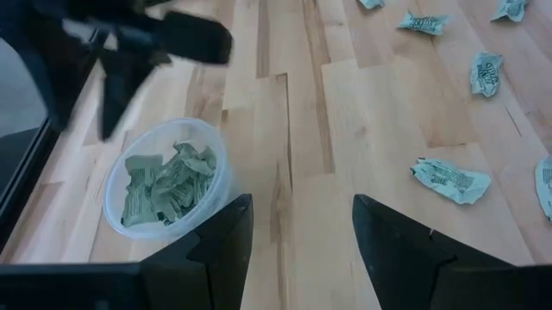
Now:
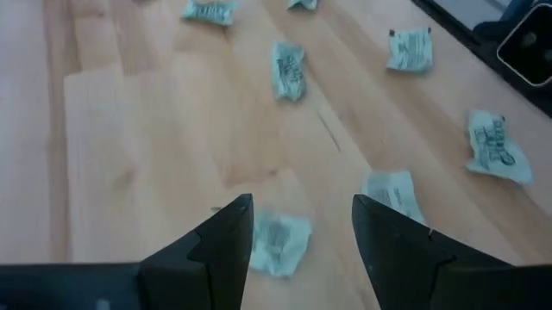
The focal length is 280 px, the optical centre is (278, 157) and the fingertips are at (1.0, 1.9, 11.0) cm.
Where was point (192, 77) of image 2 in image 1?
[406, 73]
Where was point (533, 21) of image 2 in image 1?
out of view
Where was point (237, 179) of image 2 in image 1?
[437, 143]
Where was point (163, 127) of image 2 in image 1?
[386, 104]
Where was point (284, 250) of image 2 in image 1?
[467, 190]
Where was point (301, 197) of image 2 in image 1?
[483, 163]
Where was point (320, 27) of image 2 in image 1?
[522, 38]
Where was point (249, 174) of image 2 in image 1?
[445, 141]
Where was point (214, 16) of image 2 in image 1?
[427, 28]
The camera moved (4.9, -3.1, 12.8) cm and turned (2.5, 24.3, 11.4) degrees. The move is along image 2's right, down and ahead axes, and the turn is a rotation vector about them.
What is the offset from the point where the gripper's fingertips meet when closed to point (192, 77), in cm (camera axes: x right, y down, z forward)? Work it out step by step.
Same point in image 1: (406, 73)
Lens distortion: small
With the camera's turn undone = (406, 73) rotated by (-2.5, -24.3, -11.4) degrees = (264, 82)
Disparity in x = 264 − 192 = 72 px
Pixels from centre = 264 − 278 = -14 px
Depth = (focal length × move right − pixels from centre × move ahead) ÷ disparity = (280 × 4.9 − (-14) × 12.8) ÷ 72 = (1372 − (-179.2)) ÷ 72 = 1551.2 ÷ 72 = 21.5 cm
Right of the camera = (x − centre x) × depth ÷ focal length = (192 − 278) × 21.5 ÷ 280 = -6.6 cm
Down from the camera = (y − centre y) × depth ÷ focal length = (77 − 157) × 21.5 ÷ 280 = -6.1 cm
From the fingertips = (right, down, depth) − fingertips = (-6.6, -6.1, 21.5) − (1.0, 1.9, 11.0) = (-7.6, -8.0, 10.5) cm
Would closing now pinch that exact spot? no
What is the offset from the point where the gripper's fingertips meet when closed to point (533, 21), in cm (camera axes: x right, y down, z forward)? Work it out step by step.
Same point in image 1: out of view, so can't triangulate
Depth by eye ≈ 18.6 cm
Right of the camera ≈ 17.1 cm
Down from the camera ≈ -9.2 cm
From the fingertips = (right, down, depth) − fingertips = (17.1, -9.2, 18.6) − (1.0, 1.9, 11.0) = (16.1, -11.1, 7.6) cm
Would closing now pinch that exact spot? no
